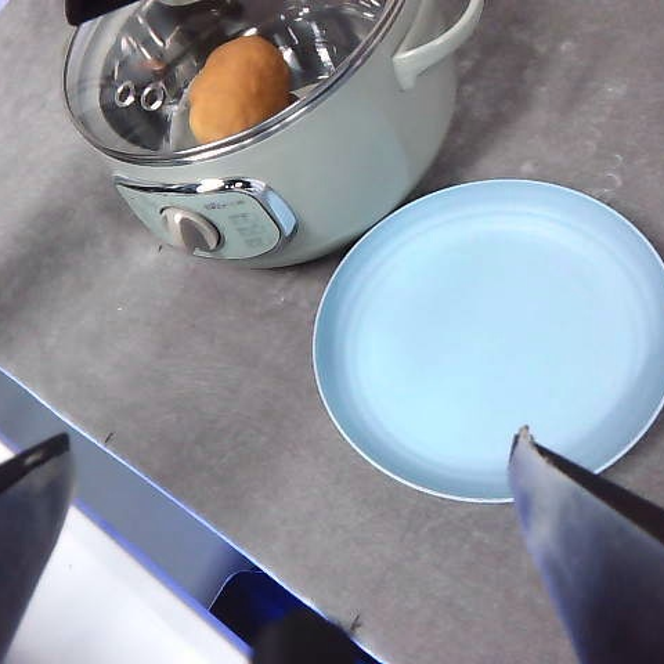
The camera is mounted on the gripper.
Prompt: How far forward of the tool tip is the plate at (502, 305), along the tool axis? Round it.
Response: 0.24 meters

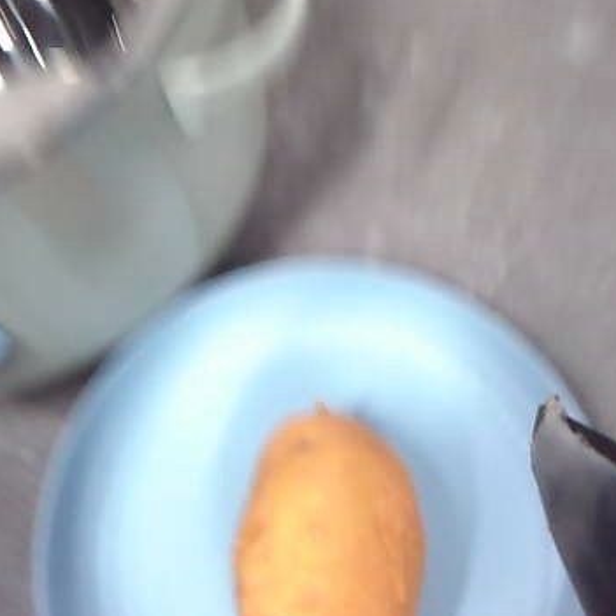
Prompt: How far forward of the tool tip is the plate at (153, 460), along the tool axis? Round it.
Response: 0.15 meters

